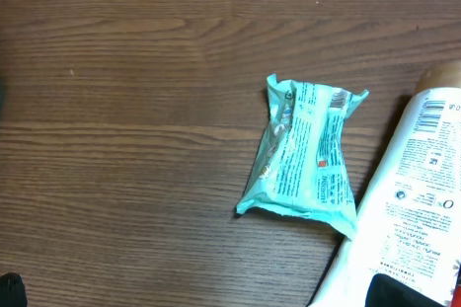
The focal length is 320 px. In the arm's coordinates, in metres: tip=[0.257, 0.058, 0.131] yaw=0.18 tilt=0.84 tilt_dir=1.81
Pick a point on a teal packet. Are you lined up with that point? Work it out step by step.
Teal packet: pixel (298, 186)
Where the gripper would land, going straight down: (201, 301)
Offset right in the image ~ 0.066 m
Offset up in the image ~ 0.074 m
Image right, in the arm's axes = (cos(yaw), sin(yaw)) = (cos(0.18), sin(0.18)) = (0.984, 0.179)
Image up, in the arm's axes = (-sin(yaw), cos(yaw)) = (-0.179, 0.984)
Move = offset right * image right + offset up * image up = 0.066 * (0.984, 0.179) + 0.074 * (-0.179, 0.984) = (0.052, 0.085) m
New position = tip + move = (0.257, 0.058) + (0.052, 0.085) = (0.309, 0.143) m
Length of the move = sqrt(0.052**2 + 0.085**2) = 0.100 m
Lined up (within 0.02 m)? 0.100 >= 0.02, so no
